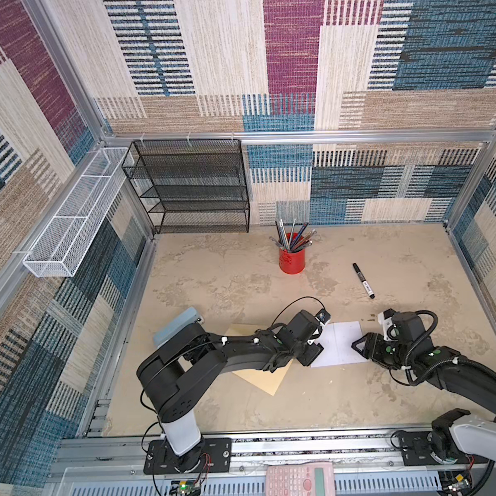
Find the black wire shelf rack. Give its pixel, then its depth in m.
(183, 185), 1.105 m
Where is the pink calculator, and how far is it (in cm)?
(296, 479), 70.7 cm
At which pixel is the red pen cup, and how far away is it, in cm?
(291, 261), 103.6 cm
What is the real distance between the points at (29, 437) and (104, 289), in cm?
40.6
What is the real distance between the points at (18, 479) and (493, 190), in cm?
144.0
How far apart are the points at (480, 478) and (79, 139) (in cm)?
131.6
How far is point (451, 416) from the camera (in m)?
0.67
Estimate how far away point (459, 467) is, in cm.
73.4
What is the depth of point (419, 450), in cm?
74.9
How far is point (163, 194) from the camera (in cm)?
112.6
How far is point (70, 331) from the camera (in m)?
0.81
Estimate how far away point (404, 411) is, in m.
0.81
